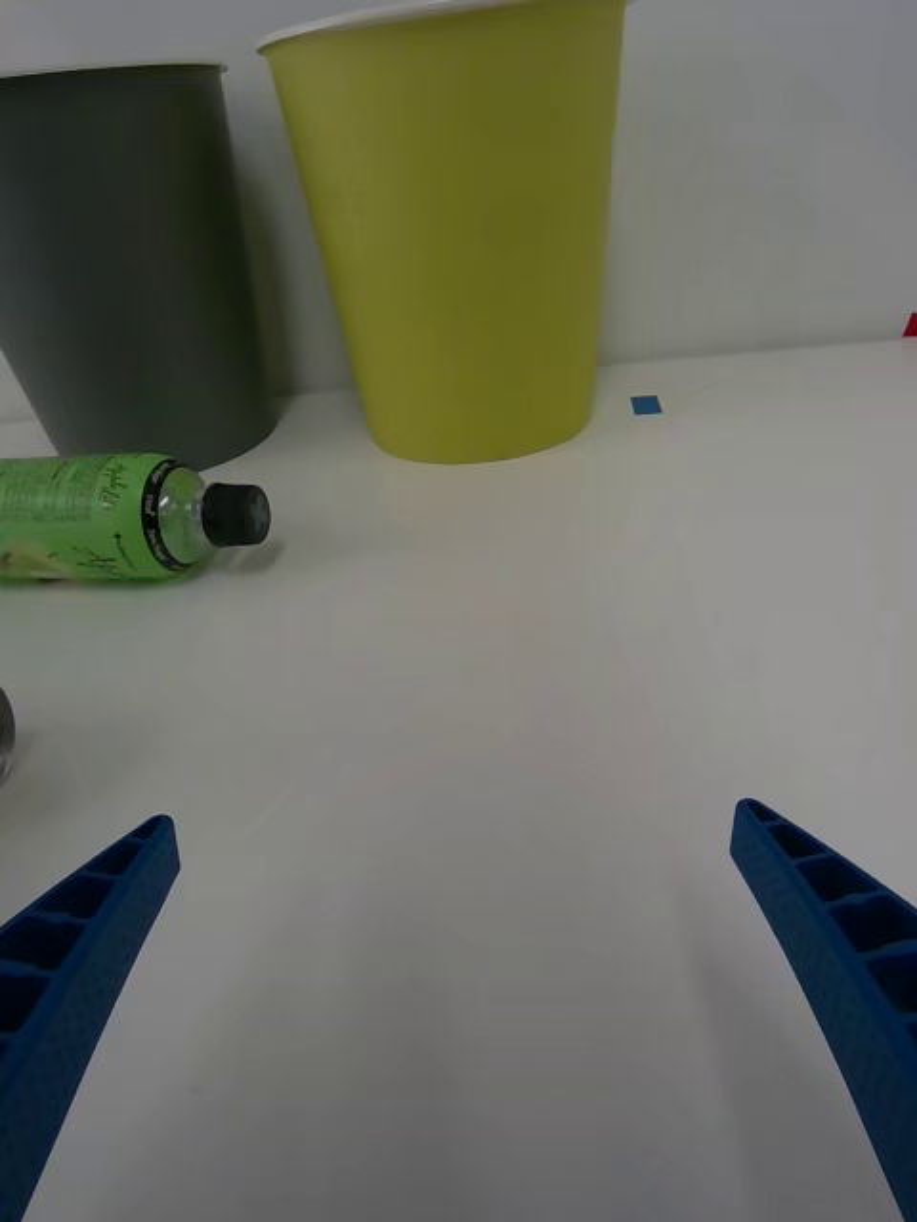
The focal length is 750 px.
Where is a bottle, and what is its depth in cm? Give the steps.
Location: (94, 522)
Endpoints: (135, 453), (135, 581)
Size in the image = 581 - 453 = 128 px
Physical size ≈ 6.4 cm
Depth = focal length · physical size / size in the image = 750 · 6.4 / 128 = 37.5 cm
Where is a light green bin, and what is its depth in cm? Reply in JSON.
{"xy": [459, 231], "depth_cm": 39.0}
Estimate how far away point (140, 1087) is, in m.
0.18
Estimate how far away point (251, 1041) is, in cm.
18.7
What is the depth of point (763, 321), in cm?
58.9
